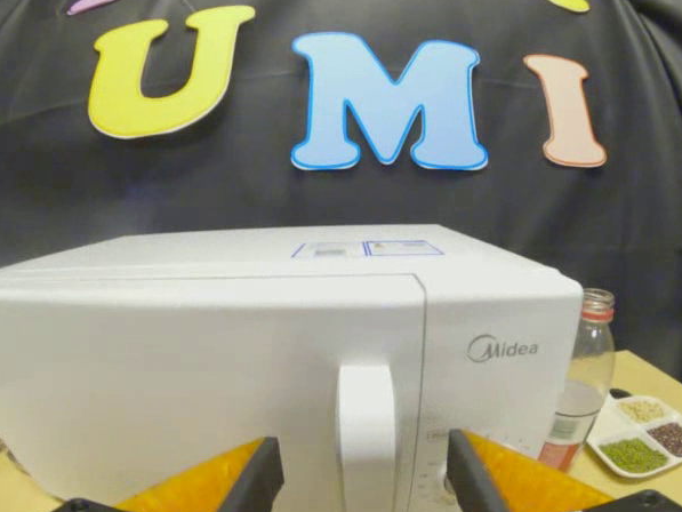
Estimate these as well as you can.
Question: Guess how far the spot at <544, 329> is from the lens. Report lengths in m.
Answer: 0.141 meters

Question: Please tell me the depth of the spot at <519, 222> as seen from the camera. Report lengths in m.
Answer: 0.637 meters

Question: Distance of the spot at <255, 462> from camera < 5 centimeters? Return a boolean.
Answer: False

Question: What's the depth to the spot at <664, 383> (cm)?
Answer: 39.1 centimeters

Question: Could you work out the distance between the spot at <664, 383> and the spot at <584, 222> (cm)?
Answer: 40.3 centimeters

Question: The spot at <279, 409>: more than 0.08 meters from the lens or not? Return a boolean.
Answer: True

